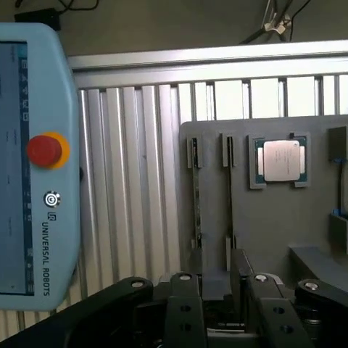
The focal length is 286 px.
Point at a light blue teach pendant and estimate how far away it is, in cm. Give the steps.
Location: (11, 167)
Edges: (20, 23), (20, 310)
Size in the image = 310 - 23 = 287 px
True size ~ 29.5 cm
Depth = focal length * true size / size in the image = 286 * 29.5 / 287 = 29.4 cm
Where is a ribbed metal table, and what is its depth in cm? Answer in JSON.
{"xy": [142, 182], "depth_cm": 33.2}
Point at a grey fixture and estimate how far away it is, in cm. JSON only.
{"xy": [279, 232], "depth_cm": 31.8}
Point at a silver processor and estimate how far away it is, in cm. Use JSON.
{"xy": [279, 160], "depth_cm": 29.8}
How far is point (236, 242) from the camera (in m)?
0.311
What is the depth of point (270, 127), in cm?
31.0
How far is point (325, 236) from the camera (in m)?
0.317
